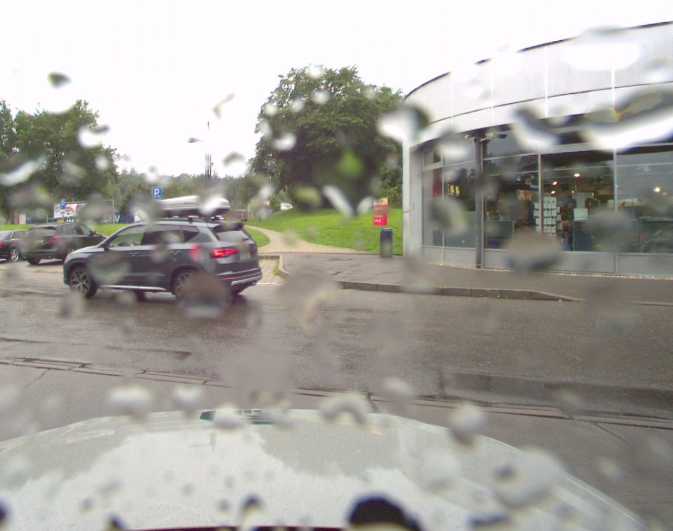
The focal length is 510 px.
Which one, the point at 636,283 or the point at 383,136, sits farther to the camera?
the point at 383,136

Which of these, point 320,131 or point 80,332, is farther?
point 320,131

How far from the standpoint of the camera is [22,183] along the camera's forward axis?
48634 mm

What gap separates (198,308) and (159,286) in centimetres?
113

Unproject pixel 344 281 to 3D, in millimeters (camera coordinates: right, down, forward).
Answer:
(86, 326, 11571)

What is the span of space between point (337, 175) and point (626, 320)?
41.9m

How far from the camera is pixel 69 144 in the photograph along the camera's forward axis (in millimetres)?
48400

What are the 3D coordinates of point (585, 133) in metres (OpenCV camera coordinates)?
(6.54, -3.59, 15.24)

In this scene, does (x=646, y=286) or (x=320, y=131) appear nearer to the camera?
(x=646, y=286)

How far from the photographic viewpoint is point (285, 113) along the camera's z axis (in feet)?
134

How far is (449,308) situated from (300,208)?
149 feet

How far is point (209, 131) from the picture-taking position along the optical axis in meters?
22.3

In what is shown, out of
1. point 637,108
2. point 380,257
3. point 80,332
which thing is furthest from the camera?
point 380,257

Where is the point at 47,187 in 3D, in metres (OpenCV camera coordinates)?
(-34.90, -9.03, 56.23)

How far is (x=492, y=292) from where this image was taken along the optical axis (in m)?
10.5

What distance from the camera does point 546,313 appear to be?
9.02 metres

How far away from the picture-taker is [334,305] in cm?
920

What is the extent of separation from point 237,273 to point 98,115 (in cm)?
5028

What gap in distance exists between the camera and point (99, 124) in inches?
1933

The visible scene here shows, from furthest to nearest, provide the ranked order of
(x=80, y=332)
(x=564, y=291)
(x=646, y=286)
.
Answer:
1. (x=646, y=286)
2. (x=564, y=291)
3. (x=80, y=332)

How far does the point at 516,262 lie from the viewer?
14.3 m

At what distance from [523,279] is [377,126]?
3505 centimetres

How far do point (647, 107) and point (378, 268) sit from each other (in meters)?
6.93
